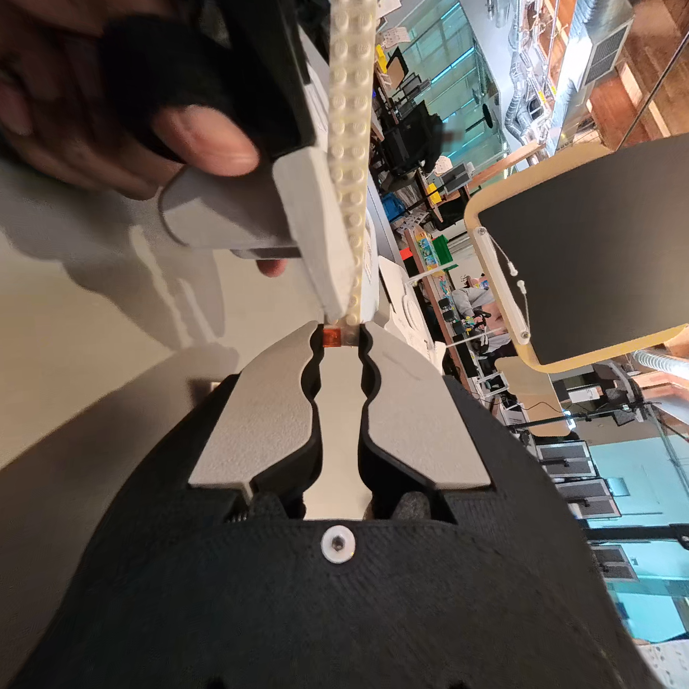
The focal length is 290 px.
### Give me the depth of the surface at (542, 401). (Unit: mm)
1742 mm.

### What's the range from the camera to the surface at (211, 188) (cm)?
9.5 cm.

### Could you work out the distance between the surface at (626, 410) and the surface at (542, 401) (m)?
0.470 m.

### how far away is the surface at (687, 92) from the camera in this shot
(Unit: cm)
304.9 cm.

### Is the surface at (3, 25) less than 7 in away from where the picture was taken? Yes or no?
Yes.

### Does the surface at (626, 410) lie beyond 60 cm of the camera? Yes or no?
Yes.

